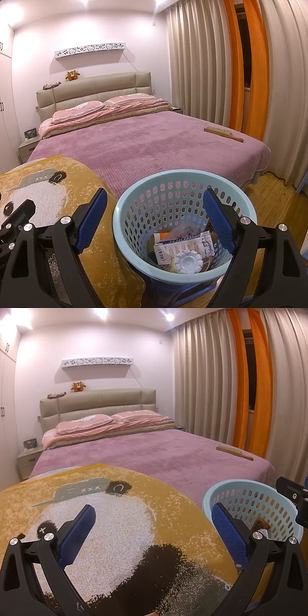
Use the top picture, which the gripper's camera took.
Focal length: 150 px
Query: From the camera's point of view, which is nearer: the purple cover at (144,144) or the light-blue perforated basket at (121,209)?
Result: the light-blue perforated basket
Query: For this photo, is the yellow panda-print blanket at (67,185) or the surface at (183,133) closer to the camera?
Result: the yellow panda-print blanket at (67,185)
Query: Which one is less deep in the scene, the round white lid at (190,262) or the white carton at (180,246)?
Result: the round white lid
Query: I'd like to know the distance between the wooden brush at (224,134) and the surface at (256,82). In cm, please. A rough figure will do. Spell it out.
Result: eighty-eight centimetres
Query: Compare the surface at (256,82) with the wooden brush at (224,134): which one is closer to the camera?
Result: the wooden brush at (224,134)
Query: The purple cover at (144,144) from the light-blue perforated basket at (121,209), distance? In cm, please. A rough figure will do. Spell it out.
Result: seventy centimetres
